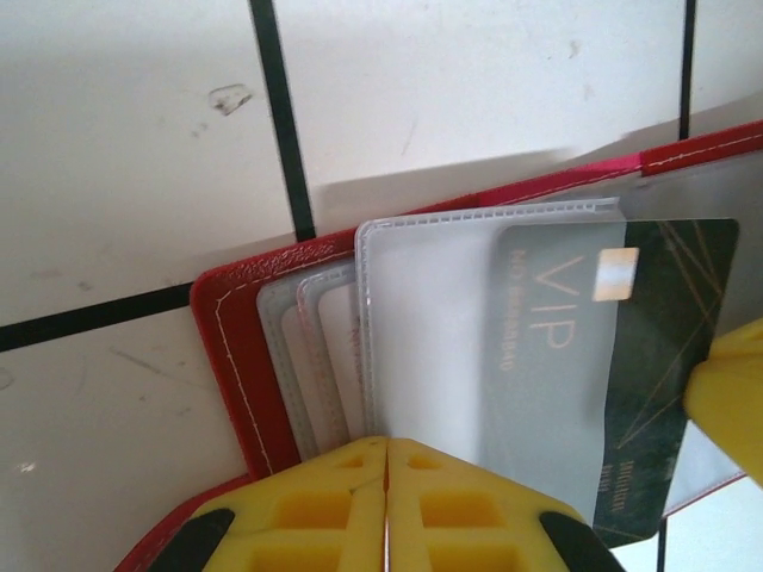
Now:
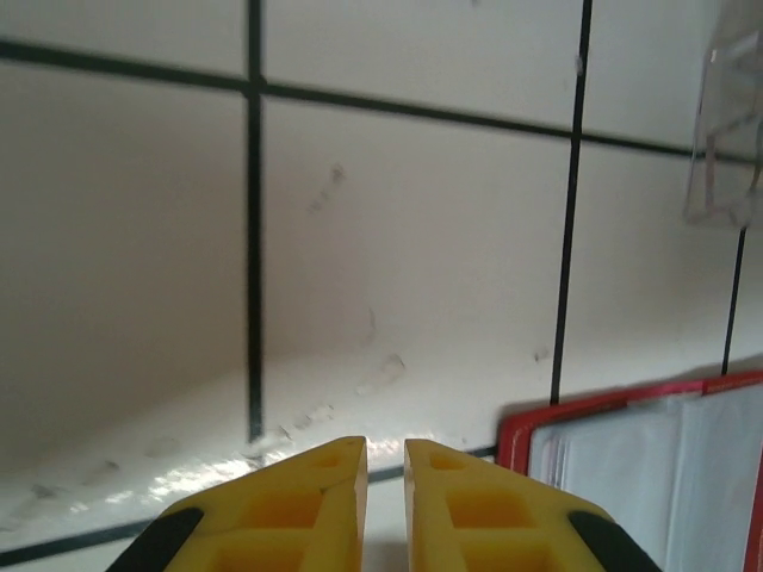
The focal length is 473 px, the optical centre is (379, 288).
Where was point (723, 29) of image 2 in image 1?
out of view
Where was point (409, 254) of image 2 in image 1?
out of view
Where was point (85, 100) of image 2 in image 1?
out of view
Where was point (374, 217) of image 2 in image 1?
out of view
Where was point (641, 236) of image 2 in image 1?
out of view
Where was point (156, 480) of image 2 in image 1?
out of view
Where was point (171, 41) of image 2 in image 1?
out of view
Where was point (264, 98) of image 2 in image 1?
out of view
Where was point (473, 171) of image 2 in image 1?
out of view
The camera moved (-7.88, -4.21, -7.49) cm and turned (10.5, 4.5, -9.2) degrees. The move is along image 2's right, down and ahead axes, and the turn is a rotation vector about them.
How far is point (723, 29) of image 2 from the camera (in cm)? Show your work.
Same point in image 1: out of view, so can't triangulate
Depth ≈ 17.1 cm
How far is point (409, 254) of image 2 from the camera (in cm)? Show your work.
Same point in image 1: out of view, so can't triangulate
Depth ≈ 12.8 cm
